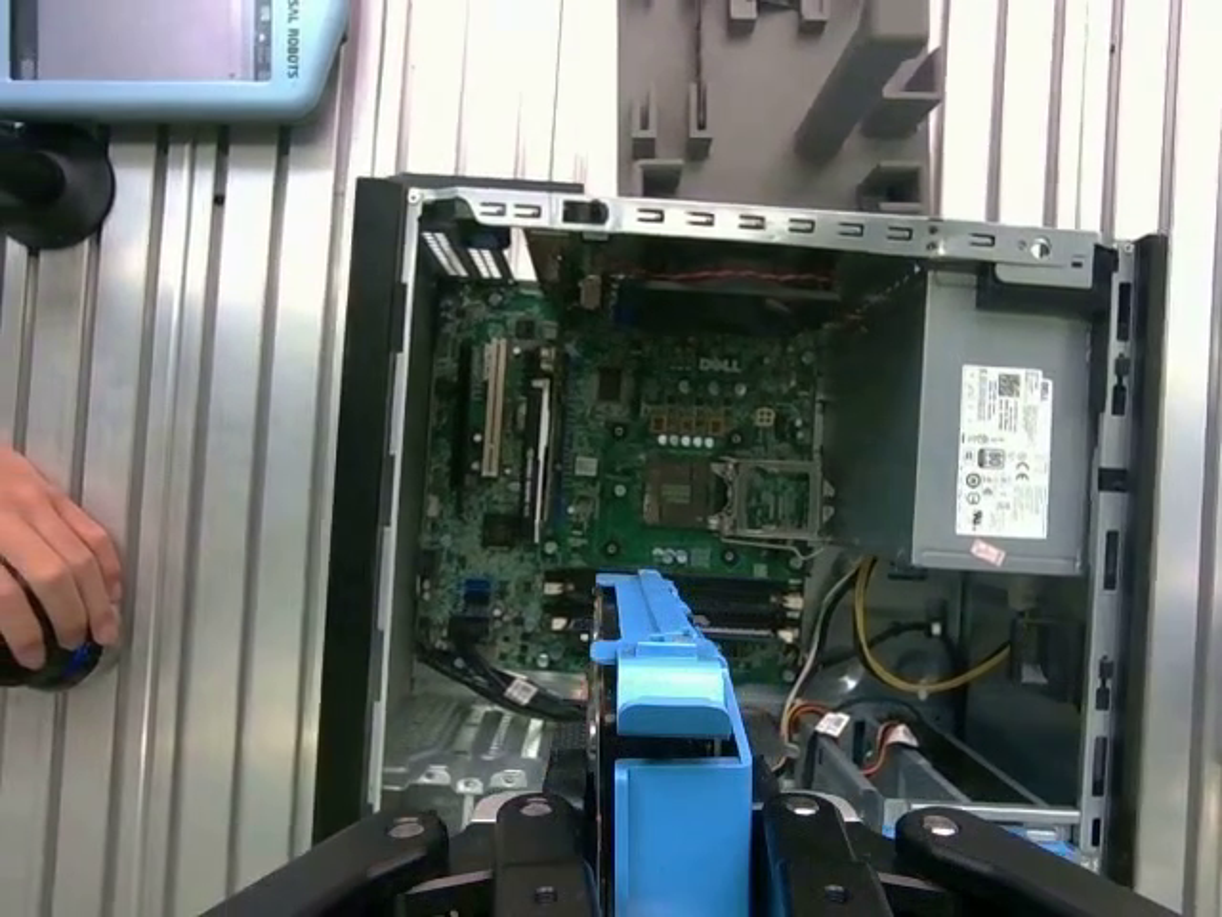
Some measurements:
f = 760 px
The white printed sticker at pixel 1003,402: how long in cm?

~7.6 cm

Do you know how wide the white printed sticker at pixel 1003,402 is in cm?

~4.2 cm

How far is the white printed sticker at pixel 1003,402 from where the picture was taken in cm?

~34.5 cm

